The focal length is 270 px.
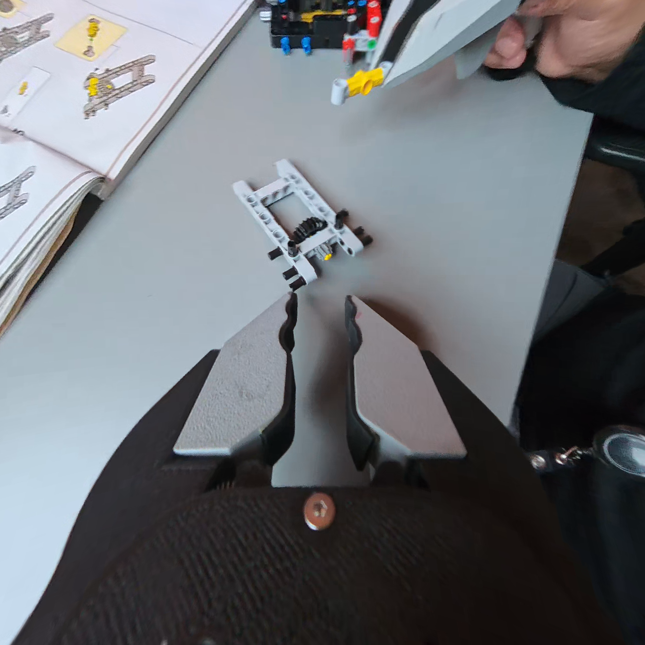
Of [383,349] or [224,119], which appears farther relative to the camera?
[224,119]

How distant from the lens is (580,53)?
17.9 cm

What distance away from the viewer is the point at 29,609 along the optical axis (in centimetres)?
12.1

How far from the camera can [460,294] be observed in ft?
0.56

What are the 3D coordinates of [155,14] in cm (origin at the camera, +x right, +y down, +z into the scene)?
(-12.7, -23.5, 20.6)

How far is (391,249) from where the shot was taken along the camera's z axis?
0.577 ft

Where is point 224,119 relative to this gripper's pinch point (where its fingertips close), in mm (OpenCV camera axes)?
(-70, -130, 41)

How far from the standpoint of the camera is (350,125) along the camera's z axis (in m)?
0.20

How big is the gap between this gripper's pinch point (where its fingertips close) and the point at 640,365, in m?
0.22

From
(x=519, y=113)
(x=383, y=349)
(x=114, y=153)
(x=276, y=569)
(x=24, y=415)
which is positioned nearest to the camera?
(x=276, y=569)

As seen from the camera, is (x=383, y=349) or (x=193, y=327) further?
(x=193, y=327)

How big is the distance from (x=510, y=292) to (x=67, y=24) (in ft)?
1.21

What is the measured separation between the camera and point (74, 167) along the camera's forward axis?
16.3 centimetres

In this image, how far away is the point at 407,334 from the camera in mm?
163

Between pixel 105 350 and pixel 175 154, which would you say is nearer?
pixel 105 350

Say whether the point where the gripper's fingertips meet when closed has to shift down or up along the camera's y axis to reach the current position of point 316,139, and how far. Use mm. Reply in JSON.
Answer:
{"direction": "up", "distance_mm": 116}

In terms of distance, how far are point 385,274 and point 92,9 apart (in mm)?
300

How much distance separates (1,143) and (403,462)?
27.4cm

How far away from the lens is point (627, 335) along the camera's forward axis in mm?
204

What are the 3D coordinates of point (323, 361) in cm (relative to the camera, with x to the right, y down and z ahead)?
(0.0, 2.3, 15.6)

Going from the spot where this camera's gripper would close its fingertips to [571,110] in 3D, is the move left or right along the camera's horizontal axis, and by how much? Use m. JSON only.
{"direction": "right", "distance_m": 0.196}

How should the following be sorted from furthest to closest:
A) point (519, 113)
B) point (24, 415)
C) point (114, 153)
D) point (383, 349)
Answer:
point (519, 113) → point (114, 153) → point (24, 415) → point (383, 349)

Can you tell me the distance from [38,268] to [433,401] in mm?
216

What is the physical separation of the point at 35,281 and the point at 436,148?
0.27 metres

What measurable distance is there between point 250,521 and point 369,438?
33 mm

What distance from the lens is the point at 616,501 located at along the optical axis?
0.520 ft

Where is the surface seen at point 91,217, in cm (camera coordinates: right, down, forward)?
(-14.4, -6.6, 16.9)
